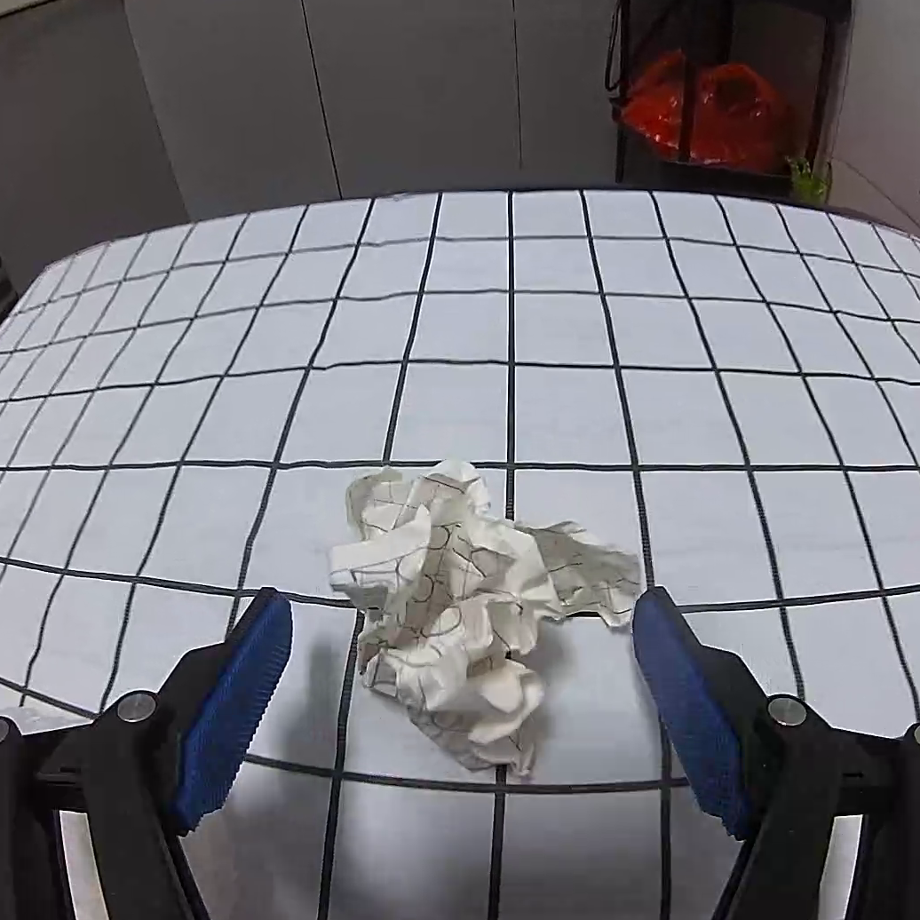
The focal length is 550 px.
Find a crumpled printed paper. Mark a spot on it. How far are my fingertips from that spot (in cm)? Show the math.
Where the fingertips would meet: pixel (466, 618), depth ≈ 12.9 cm
Crumpled printed paper: pixel (469, 627), depth ≈ 10.0 cm
Forward = object depth − fingertip depth = 10.0 − 12.9 = -2.9 cm
Right of the fingertips ≈ 0.0 cm
Down from the fingertips ≈ -0.7 cm
Distance = √(forward² + right² + down²) = √((-2.9)² + 0.0² + (-0.7)²) = 3.0 cm
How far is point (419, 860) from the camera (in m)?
0.101
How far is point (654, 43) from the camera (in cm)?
65.7
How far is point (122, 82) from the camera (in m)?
0.665
